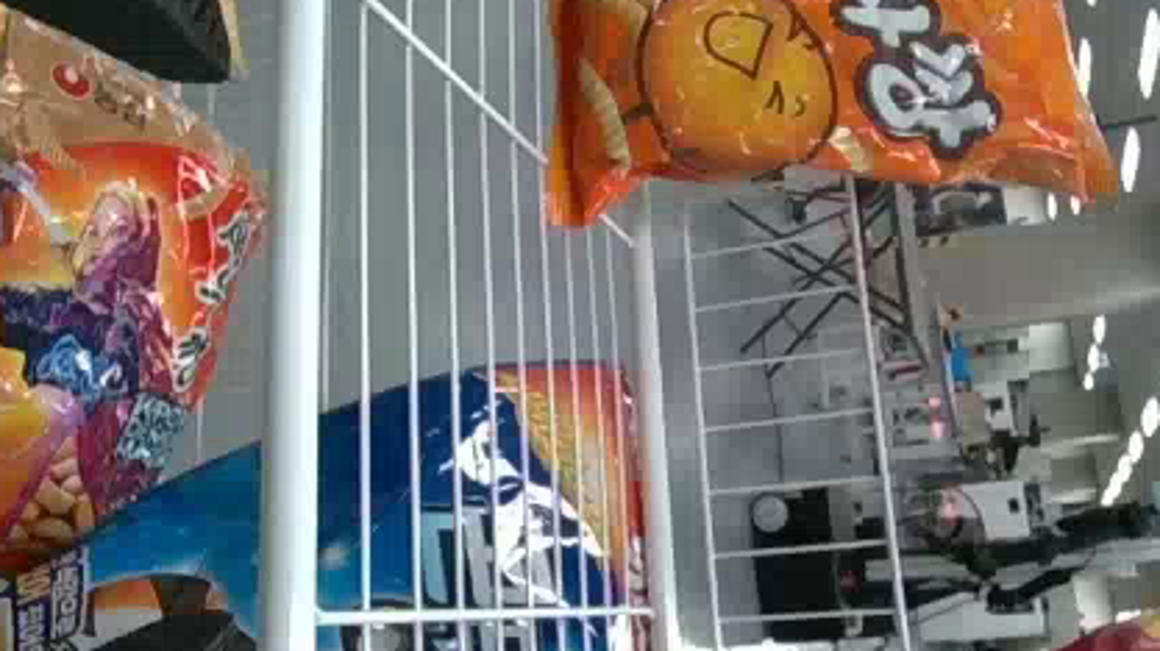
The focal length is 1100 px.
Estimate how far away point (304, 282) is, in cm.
24.8
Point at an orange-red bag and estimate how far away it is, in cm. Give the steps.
Pixel: (752, 20)
Opposite edges: (558, 43), (1064, 25)
Apparent size = √((1064 - 558)² + (43 - 25)²) = 506 px
Physical size ≈ 20.4 cm
Depth = focal length · physical size / apparent size = 1100 · 20.4 / 506 = 44.3 cm
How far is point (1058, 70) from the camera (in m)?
0.435
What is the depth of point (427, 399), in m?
0.408
